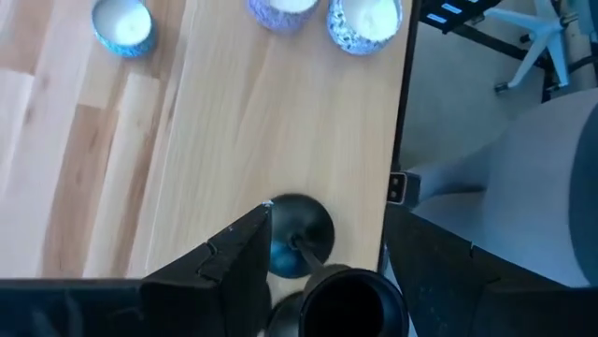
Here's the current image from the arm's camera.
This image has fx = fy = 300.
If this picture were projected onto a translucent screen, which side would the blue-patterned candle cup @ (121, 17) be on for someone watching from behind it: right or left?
Right.
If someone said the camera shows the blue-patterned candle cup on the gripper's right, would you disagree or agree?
Disagree.
